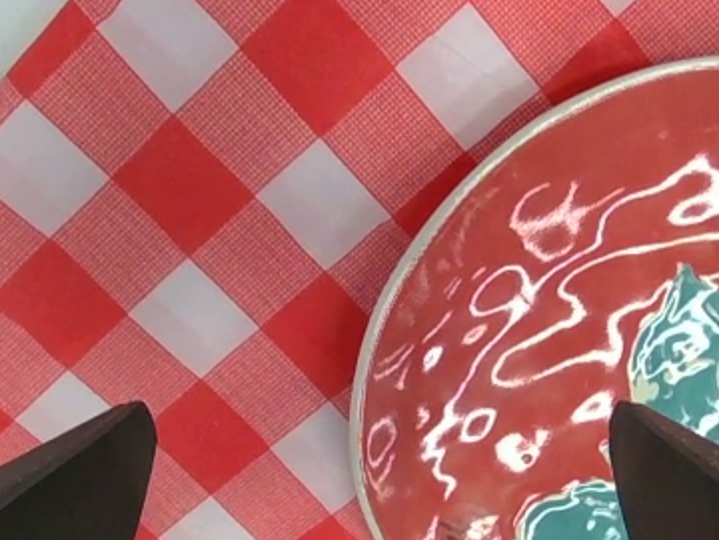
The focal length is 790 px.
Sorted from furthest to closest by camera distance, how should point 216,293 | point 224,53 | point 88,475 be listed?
point 216,293 > point 224,53 > point 88,475

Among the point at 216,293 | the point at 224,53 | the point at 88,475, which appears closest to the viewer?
the point at 88,475

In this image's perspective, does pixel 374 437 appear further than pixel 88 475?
Yes

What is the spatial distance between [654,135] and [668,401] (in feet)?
0.280

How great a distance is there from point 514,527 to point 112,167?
0.561 feet

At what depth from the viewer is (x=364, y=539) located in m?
0.267

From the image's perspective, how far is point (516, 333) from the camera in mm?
239

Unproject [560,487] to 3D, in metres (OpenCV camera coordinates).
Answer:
(0.066, 0.072, 0.253)

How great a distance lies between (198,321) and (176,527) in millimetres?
79

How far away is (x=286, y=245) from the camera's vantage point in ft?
0.797

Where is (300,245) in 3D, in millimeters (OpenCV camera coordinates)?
(-18, -7, 243)

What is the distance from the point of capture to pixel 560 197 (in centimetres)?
22.4

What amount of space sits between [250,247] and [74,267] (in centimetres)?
5.6

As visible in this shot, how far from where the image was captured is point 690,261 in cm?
23.4

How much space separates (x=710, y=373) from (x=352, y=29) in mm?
151

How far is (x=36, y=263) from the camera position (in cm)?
24.7

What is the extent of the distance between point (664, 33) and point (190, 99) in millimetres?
136

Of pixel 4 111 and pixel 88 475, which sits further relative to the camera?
pixel 4 111

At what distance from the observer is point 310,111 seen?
0.230m

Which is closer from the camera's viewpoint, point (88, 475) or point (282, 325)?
point (88, 475)

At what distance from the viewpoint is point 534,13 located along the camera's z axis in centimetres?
22.2

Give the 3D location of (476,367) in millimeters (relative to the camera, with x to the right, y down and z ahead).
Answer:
(36, 30, 240)

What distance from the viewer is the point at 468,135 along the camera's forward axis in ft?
0.756
